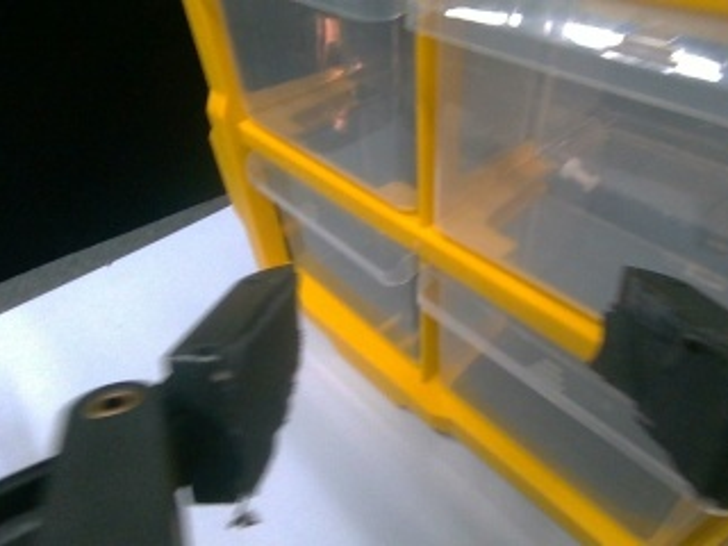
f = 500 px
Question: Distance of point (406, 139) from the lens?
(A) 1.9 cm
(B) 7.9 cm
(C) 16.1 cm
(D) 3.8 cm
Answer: (C) 16.1 cm

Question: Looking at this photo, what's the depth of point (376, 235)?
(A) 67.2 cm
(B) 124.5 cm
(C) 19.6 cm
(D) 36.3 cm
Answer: (C) 19.6 cm

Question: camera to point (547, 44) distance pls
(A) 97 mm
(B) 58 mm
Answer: (A) 97 mm

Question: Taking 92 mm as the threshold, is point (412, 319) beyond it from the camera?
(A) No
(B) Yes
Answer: (B) Yes

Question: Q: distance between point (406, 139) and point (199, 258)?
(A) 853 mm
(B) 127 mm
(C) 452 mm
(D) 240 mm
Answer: (D) 240 mm

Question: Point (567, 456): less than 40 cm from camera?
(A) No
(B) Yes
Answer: (B) Yes

